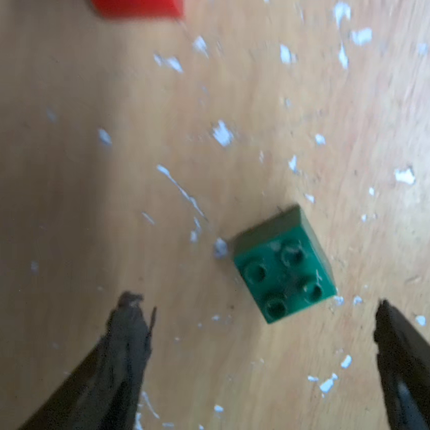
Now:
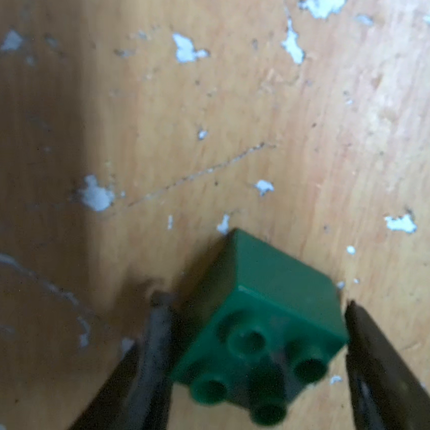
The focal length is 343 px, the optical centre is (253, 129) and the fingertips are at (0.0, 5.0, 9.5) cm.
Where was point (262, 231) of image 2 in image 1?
[316, 169]
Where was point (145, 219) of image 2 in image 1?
[247, 153]
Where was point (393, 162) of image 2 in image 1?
[399, 132]
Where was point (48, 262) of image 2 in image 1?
[186, 175]
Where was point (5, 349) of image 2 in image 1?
[145, 235]
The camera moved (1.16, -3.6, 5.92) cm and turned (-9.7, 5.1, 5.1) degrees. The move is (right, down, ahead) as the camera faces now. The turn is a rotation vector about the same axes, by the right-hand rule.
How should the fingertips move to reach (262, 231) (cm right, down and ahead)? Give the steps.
In image 1: (316, 169)
Lens distortion: small
Without the rotation = (316, 169) rotated by (9.7, -5.1, -5.1) degrees = (285, 106)
Shift in y = 106 - 231 = -125 px
Pixels from centre = 106 - 129 = -23 px
Depth = (focal length × move down - pixels from centre × move ahead) / shift = (343 × (-3.6) - (-23) × 5.92) / (-125) = (-1234.8 - (-136.16)) / (-125) = -1098.64 / (-125) = 8.8 cm
Right of the camera ≈ 0.2 cm
Down from the camera ≈ 2.4 cm
From the fingertips = (right, down, depth) - fingertips = (0.2, 2.4, 8.8) - (0.0, 5.0, 9.5) = (0.2, -2.6, -0.7) cm
Would the fingertips close on that exact spot? no
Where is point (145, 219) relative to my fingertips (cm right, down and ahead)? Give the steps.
In image 1: (247, 153)
Lens distortion: small
Without the rotation = (247, 153) rotated by (9.7, -5.1, -5.1) degrees = (216, 97)
Shift in y = 97 - 219 = -122 px
Pixels from centre = 97 - 129 = -32 px
Depth = (focal length × move down - pixels from centre × move ahead) / shift = (343 × (-3.6) - (-32) × 5.92) / (-122) = (-1234.8 - (-189.44)) / (-122) = -1045.36 / (-122) = 8.6 cm
Right of the camera = (x - centre x) × depth / focal length = (145 - 253) × 8.6 / 343 = -2.7 cm
Down from the camera = (y - centre y) × depth / focal length = (219 - 129) × 8.6 / 343 = 2.3 cm
From the fingertips = (right, down, depth) - fingertips = (-2.7, 2.3, 8.6) - (0.0, 5.0, 9.5) = (-2.7, -2.7, -0.9) cm
Would the fingertips close on that exact spot? no
